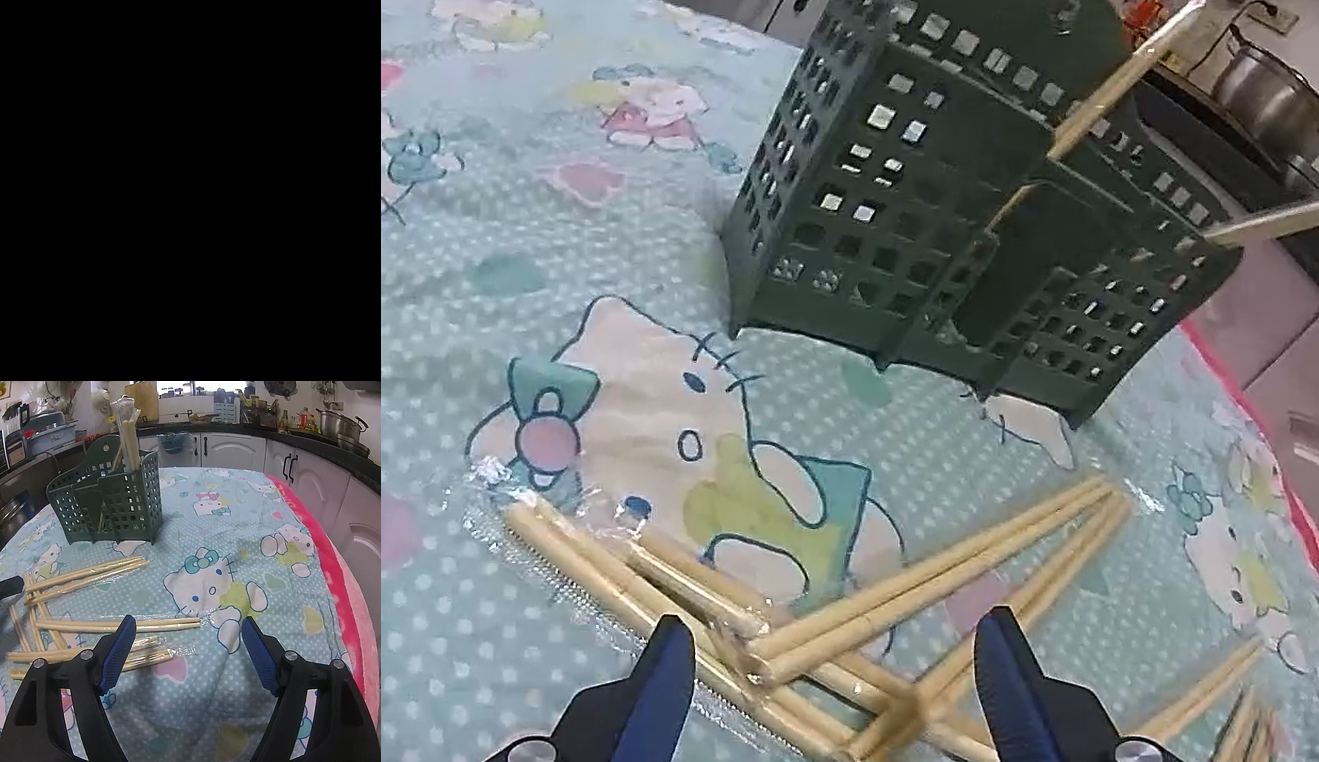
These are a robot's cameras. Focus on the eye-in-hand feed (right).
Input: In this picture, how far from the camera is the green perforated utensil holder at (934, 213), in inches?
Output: 7.9
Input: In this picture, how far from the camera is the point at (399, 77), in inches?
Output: 9.0
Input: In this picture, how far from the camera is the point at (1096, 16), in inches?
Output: 8.9
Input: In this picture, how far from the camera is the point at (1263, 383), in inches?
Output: 22.8
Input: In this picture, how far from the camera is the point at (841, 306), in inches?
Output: 8.7
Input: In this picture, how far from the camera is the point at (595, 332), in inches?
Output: 7.0
